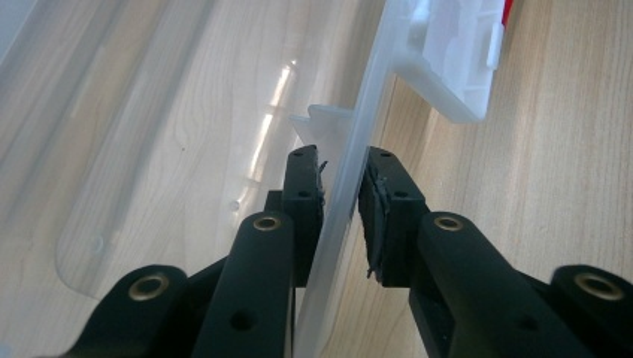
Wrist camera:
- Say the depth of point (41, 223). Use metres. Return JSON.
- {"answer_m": 0.203}
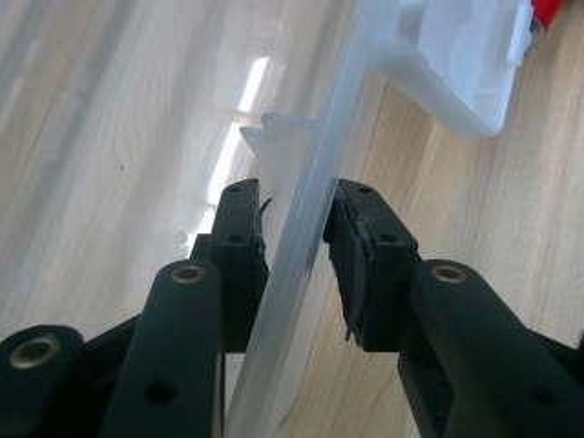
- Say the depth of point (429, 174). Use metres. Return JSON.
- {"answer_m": 0.170}
